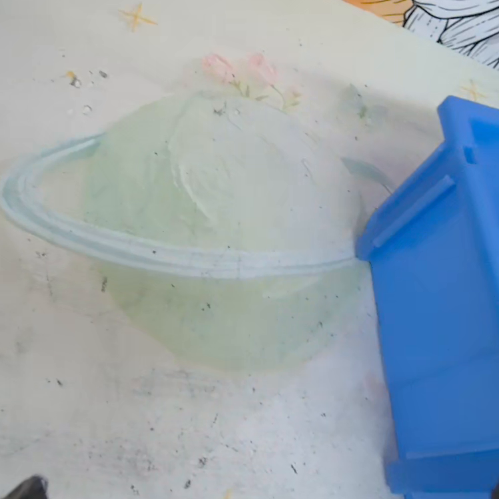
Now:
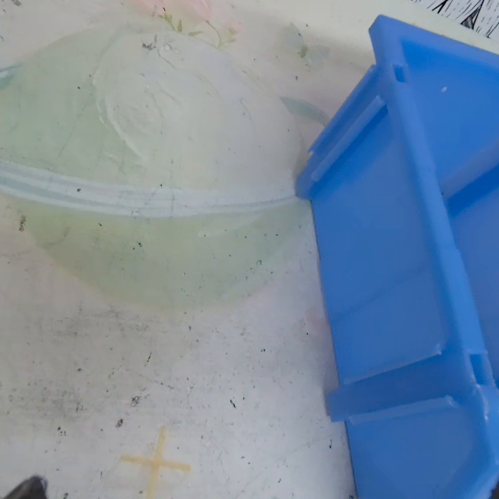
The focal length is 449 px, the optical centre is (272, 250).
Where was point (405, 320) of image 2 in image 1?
[473, 401]
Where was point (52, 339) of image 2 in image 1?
[129, 397]
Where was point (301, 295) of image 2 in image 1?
[360, 358]
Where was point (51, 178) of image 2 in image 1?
[130, 241]
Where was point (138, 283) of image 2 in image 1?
[206, 344]
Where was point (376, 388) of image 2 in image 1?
[441, 467]
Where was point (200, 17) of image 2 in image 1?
[266, 82]
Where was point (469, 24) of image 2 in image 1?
out of view
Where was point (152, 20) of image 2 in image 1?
[222, 86]
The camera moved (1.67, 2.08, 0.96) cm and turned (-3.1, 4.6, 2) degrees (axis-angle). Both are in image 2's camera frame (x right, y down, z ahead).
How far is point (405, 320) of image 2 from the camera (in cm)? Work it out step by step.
Same point in image 1: (473, 401)
Lens distortion: small, but non-square pixels can throw off triangulation
Estimated depth ≈ 21.1 cm
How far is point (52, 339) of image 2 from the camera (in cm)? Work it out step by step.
Same point in image 1: (129, 397)
Lens distortion: small, but non-square pixels can throw off triangulation
Estimated depth ≈ 21.8 cm
